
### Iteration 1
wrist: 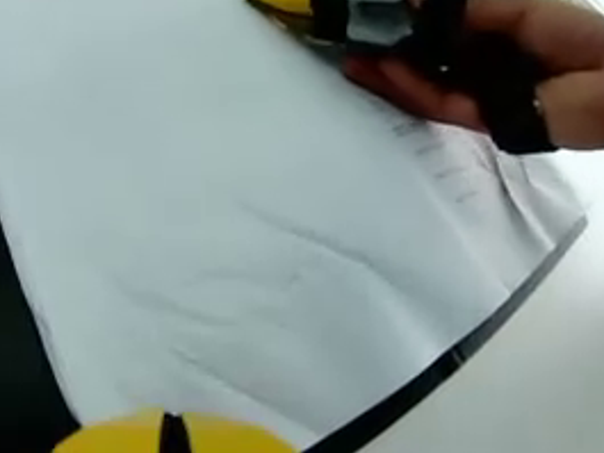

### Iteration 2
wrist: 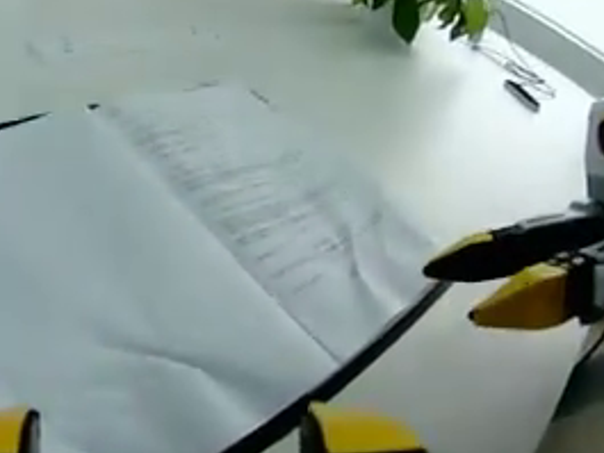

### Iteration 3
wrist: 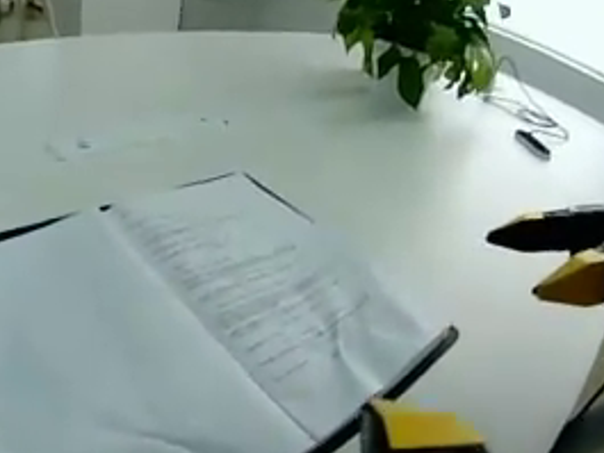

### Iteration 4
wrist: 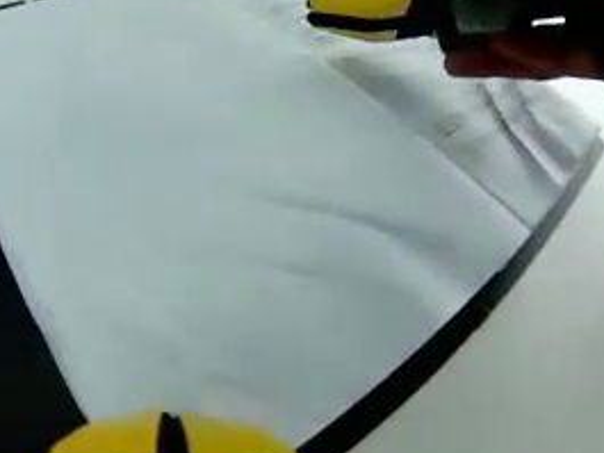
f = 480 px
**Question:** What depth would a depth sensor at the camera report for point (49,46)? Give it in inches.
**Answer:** Approx. 8.7 inches

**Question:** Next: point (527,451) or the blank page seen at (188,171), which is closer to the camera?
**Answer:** Point (527,451)

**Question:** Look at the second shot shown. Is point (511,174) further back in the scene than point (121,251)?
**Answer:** Yes

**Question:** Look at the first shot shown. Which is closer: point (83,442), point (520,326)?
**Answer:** Point (83,442)

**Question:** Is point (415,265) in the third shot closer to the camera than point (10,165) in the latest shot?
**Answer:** No

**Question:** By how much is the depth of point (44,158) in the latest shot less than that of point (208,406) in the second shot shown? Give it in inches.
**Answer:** 2.2 inches

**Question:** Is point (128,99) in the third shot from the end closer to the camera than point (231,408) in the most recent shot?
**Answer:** No

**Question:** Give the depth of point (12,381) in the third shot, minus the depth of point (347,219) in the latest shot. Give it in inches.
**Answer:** 3.1 inches

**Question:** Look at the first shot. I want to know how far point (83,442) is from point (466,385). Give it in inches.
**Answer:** Approx. 5.9 inches

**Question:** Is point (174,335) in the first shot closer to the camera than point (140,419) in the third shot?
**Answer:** Yes

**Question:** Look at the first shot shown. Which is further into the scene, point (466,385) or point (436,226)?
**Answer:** Point (436,226)

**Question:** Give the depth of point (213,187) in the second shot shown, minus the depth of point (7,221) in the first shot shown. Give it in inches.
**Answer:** 8.7 inches

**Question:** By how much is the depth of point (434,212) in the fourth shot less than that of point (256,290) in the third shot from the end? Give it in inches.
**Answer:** 3.6 inches

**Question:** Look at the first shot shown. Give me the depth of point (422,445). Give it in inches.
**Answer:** Approx. 6.2 inches

